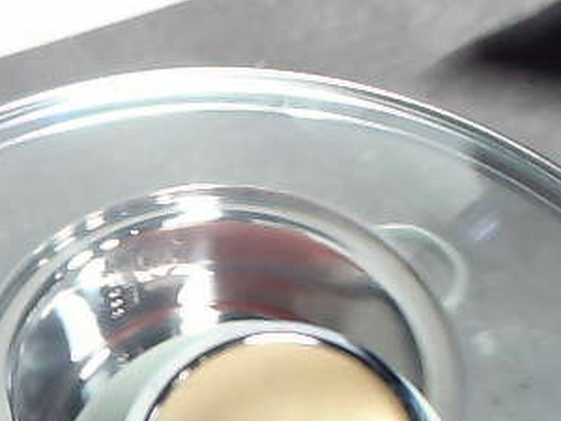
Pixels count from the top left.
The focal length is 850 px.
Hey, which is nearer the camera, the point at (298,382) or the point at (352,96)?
The point at (298,382) is nearer the lens.

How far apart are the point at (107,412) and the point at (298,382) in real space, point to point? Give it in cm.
That's roughly 3.6 cm.

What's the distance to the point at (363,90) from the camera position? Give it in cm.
I'd say 24.5 cm.

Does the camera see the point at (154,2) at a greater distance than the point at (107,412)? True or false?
True.

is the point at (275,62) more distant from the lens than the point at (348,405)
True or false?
True.

